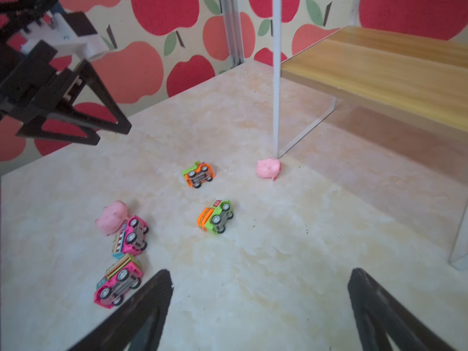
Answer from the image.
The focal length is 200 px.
### In a mirrored copy of this image, which would be further right, the pink truck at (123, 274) or the soft pink plastic pig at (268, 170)?
The pink truck

### As the camera sees it, on which side, right or left, is the pink truck free to be touched without a sideways swipe also catching the soft pink plastic pig?
Left

### A curtain is raised over the photo from its bottom edge. Which of the pink truck or the soft pink plastic pig gets covered first?
The pink truck

